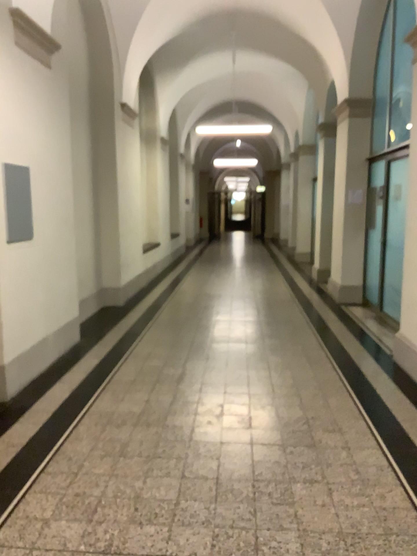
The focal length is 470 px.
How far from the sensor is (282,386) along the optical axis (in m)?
3.94

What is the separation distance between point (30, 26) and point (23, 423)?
319 centimetres

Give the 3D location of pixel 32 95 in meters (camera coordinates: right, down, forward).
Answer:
(-1.49, -1.50, 3.99)

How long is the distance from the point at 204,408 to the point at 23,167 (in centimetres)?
238

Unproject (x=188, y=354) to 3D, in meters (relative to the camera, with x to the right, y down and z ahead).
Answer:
(-0.19, 0.83, 4.73)

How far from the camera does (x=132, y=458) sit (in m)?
2.82

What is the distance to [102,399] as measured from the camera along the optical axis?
366 cm

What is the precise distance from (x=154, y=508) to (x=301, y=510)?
744 millimetres

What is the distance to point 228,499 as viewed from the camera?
2.44 meters

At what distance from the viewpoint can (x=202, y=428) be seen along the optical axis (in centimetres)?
322

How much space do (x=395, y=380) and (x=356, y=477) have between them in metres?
1.65

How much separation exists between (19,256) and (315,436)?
8.65 ft

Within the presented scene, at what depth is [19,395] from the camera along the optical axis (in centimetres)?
377

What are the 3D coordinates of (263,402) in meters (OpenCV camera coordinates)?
(0.43, 1.01, 3.65)

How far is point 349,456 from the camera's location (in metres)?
2.86

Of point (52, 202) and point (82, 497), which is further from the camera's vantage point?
point (52, 202)

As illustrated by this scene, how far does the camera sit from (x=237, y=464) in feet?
9.07

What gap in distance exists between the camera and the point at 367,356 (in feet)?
15.3

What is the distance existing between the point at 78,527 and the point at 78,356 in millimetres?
2547
